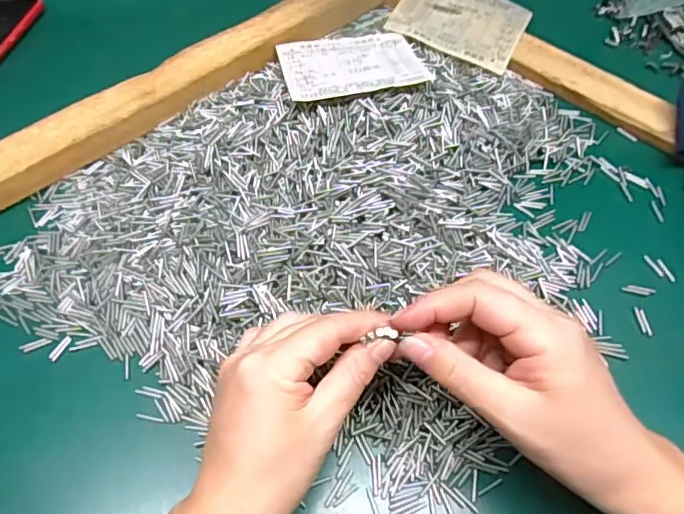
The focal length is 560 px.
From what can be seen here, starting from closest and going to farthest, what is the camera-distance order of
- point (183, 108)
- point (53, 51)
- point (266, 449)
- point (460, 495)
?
1. point (266, 449)
2. point (460, 495)
3. point (183, 108)
4. point (53, 51)

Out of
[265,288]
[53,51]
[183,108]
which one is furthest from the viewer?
[53,51]

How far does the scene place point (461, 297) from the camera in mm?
265

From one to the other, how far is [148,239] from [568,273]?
0.946 ft

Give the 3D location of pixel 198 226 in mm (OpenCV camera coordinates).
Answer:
(-100, -21, 384)

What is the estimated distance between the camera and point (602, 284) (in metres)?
0.388

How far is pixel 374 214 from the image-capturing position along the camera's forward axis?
0.384 metres

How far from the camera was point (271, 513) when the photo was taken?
24.7cm

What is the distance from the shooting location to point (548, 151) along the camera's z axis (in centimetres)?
44.1

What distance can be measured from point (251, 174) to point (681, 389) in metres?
0.312

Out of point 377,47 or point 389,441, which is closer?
point 389,441

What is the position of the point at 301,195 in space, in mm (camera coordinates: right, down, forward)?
(-30, -44, 403)

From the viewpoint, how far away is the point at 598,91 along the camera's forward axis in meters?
0.465

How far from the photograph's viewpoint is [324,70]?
44.6cm

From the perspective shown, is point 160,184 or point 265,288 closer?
point 265,288

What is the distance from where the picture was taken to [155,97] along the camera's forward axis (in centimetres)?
42.5

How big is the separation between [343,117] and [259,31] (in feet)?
0.384

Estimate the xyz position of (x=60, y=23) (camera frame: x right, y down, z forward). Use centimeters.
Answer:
(-27.4, -22.7, 52.7)

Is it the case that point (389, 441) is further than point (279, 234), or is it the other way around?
point (279, 234)

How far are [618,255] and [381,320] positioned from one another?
21.2 centimetres

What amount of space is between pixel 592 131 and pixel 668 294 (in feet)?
0.471

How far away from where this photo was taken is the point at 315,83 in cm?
43.4

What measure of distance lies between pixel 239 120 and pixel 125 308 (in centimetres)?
16.8
